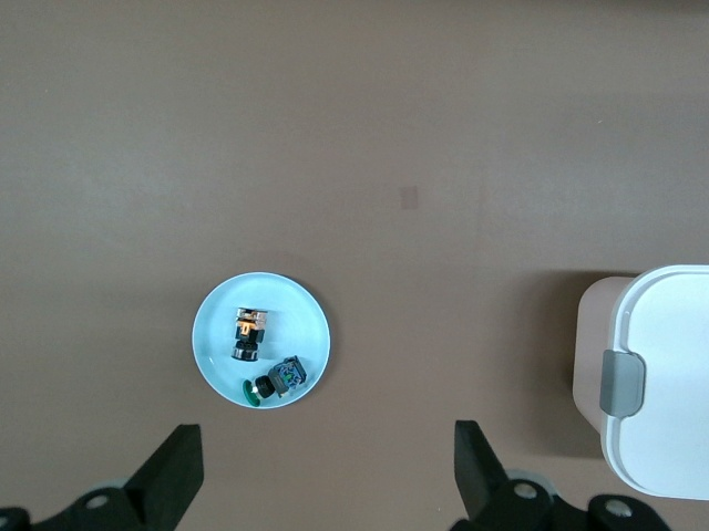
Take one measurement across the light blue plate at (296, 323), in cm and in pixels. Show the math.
Physical span ≈ 18.4 cm
Opposite edges: (193, 340), (329, 340)
Apparent span = 329 - 193 = 136 px
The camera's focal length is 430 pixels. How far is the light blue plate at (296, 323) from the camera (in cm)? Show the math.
Distance = focal length * physical span / apparent span = 430 * 18.4 / 136 = 58.2 cm
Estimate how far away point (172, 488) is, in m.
0.13
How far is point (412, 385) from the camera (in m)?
0.58
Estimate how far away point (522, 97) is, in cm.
54.7
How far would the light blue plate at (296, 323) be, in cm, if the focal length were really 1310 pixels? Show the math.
Distance = focal length * physical span / apparent span = 1310 * 18.4 / 136 = 177.2 cm
